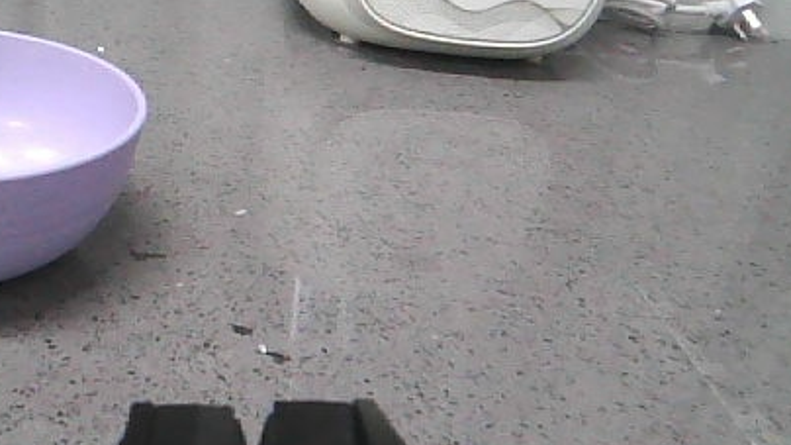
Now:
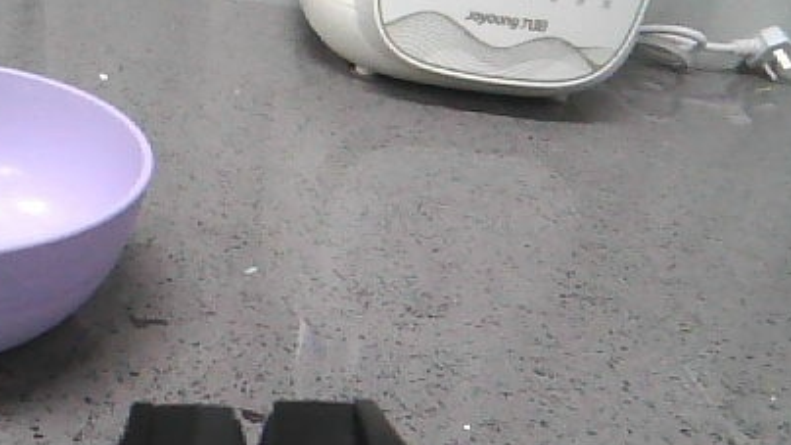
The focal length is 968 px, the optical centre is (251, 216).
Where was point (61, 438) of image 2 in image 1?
[72, 348]
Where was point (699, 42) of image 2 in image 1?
[670, 4]
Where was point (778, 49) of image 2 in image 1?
[747, 10]
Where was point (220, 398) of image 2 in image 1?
[212, 316]
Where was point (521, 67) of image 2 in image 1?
[495, 29]
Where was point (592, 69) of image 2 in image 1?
[562, 29]
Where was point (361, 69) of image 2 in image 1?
[345, 38]
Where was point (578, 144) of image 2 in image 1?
[551, 100]
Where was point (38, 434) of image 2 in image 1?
[51, 345]
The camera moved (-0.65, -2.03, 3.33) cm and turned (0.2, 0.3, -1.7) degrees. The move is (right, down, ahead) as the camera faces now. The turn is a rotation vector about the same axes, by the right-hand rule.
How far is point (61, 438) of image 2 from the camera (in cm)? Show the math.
In image 1: (72, 348)
Lens distortion: small
With the camera's turn undone = (72, 348) rotated by (-0.2, -0.3, 1.7) degrees = (63, 346)
Shift in y = 346 - 438 = -92 px
Pixels from centre = 346 - 216 = 130 px
Depth = (focal length · move down - pixels from centre · move ahead) / shift = (968 · (-2.03) - 130 · 3.33) / (-92) = (-1965.04 - 432.9) / (-92) = -2397.94 / (-92) = 26.1 cm
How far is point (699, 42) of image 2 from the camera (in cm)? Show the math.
In image 1: (670, 4)
Lens distortion: small
With the camera's turn undone = (670, 4) rotated by (-0.2, -0.3, 1.7) degrees = (670, 20)
Shift in x = 670 - 699 = -29 px
Pixels from centre = 670 - 251 = 419 px
Depth = (focal length · move right - pixels from centre · move ahead) / shift = (968 · (-0.65) - 419 · 3.33) / (-29) = (-629.2 - 1395.27) / (-29) = -2024.47 / (-29) = 69.8 cm
